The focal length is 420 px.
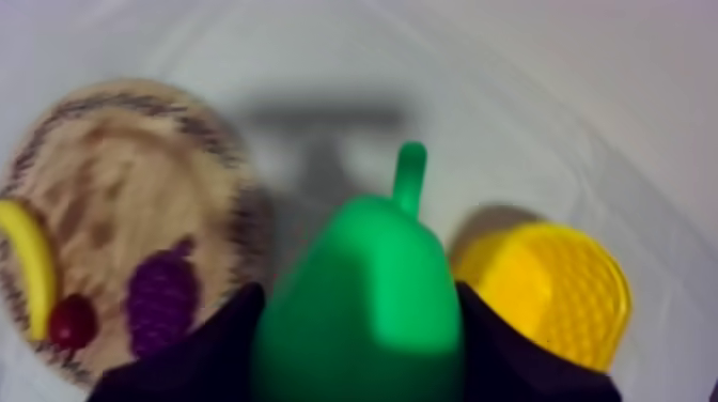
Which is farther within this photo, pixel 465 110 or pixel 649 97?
pixel 649 97

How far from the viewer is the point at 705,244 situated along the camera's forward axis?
0.506 metres

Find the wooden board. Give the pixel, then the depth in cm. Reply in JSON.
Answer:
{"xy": [107, 182], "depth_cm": 34.7}

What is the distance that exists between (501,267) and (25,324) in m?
0.520

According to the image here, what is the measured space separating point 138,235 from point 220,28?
0.220m

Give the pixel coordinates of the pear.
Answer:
(369, 267)

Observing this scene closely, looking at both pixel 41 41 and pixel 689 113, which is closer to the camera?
pixel 41 41

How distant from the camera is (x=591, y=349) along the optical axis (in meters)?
0.364

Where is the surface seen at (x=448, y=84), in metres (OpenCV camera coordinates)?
(0.081, -0.124, 0.421)

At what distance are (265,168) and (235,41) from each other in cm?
13.4

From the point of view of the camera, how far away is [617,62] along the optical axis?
450 millimetres

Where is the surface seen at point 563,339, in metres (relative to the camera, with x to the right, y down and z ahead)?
(0.208, 0.148, 0.398)

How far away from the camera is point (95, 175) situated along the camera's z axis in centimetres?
34.4

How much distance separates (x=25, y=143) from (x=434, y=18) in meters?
0.465

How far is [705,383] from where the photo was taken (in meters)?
0.510

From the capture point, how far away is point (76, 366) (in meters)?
0.324

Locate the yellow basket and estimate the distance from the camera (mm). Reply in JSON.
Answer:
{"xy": [557, 293], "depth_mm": 425}

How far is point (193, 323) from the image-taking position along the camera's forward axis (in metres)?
0.338

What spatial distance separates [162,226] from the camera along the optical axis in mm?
356

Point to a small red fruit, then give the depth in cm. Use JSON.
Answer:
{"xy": [74, 322], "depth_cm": 30.2}

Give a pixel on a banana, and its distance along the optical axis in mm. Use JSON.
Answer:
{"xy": [26, 262], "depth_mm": 296}

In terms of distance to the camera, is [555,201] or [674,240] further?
[674,240]
